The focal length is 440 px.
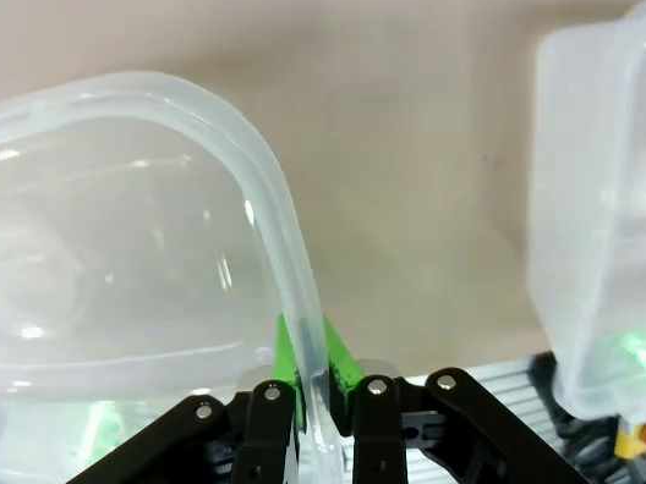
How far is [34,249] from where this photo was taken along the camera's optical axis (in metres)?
0.20

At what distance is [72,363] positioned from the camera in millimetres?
241

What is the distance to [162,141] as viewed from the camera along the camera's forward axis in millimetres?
186

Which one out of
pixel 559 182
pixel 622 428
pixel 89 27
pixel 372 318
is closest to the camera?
pixel 89 27

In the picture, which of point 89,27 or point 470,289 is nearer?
point 89,27

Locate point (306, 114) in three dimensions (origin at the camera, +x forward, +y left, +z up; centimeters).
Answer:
(21.1, 0.8, 6.3)

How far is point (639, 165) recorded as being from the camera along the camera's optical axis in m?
0.23

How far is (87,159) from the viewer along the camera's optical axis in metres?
0.18

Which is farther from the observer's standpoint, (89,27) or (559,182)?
(559,182)

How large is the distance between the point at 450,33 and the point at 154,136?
0.15 metres

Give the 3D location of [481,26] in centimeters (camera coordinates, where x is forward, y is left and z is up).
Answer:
(19.5, -8.0, 10.8)

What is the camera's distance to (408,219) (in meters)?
0.24

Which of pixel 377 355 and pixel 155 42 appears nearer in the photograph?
pixel 155 42

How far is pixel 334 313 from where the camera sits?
0.27m

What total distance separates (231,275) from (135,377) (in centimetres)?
9.9

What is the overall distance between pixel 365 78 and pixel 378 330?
0.15 metres

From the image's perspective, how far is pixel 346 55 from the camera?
199mm

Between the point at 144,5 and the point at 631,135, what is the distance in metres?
0.29

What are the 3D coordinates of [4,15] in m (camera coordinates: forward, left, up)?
(0.169, 0.168, 0.121)

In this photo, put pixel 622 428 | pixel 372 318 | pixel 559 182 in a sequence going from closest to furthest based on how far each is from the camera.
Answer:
pixel 559 182 → pixel 372 318 → pixel 622 428

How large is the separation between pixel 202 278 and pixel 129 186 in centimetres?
5.9

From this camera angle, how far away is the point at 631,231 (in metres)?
0.26

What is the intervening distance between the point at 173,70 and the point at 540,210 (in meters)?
0.22
